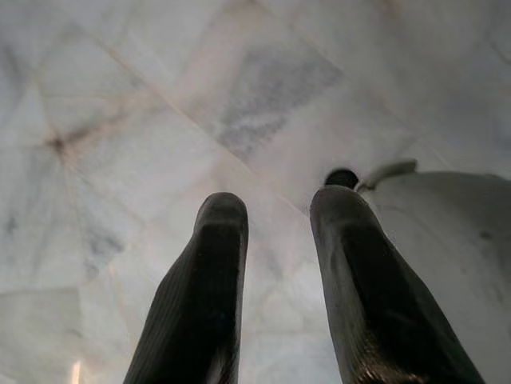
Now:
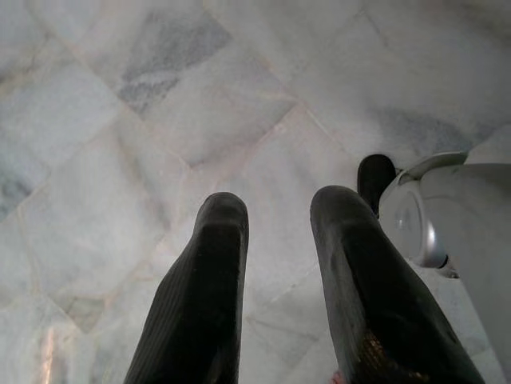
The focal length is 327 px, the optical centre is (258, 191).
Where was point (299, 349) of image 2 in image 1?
out of view
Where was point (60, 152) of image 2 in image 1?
[154, 204]
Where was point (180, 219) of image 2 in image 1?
[292, 267]
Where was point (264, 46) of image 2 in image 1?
[378, 80]
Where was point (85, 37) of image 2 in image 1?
[178, 81]
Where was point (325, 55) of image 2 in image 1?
[444, 87]
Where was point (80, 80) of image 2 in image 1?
[174, 127]
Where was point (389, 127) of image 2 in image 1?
out of view
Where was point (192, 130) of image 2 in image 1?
[302, 172]
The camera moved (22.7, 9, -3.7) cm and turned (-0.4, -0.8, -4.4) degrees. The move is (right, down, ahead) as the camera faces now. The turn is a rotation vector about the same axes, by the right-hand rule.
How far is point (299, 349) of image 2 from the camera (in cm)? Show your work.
Same point in image 1: out of view, so can't triangulate
Depth by eye ≈ 66.1 cm
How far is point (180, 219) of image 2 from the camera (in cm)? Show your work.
Same point in image 1: (292, 267)
Lens distortion: small
Corrected for the turn = (292, 267) rotated by (0.4, 0.8, 4.4) degrees = (291, 267)
Parallax in x = 291 - 180 = 111 px
Pixels from centre = 291 - 258 = 33 px
Depth = (focal length · move right - pixels from centre · move ahead) / parallax = (327 · 22.7 - 33 · (-3.7)) / 111 = (7422.9 - (-122.1)) / 111 = 7545 / 111 = 68.0 cm
